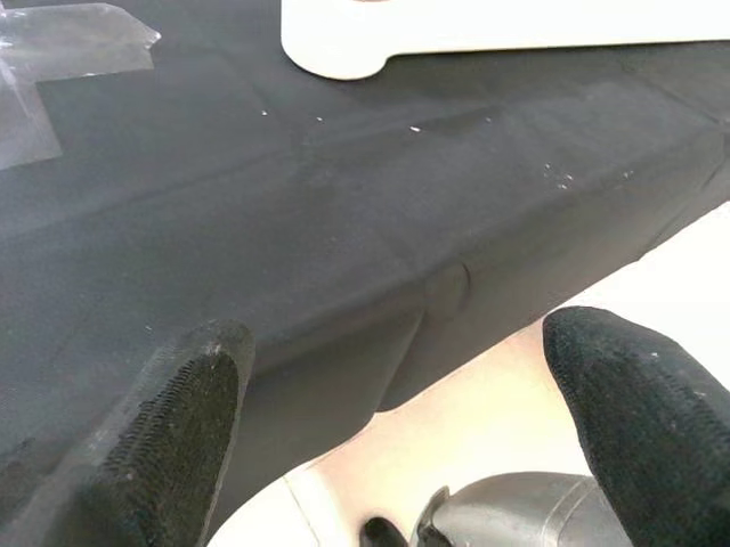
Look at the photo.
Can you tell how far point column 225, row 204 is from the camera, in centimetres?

18.7 centimetres

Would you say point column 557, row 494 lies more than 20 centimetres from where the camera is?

Yes

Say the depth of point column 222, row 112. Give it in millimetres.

215 millimetres

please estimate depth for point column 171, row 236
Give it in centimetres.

17.4 centimetres

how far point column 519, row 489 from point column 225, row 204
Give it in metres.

0.331 metres

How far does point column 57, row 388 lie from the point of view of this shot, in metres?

0.134 metres

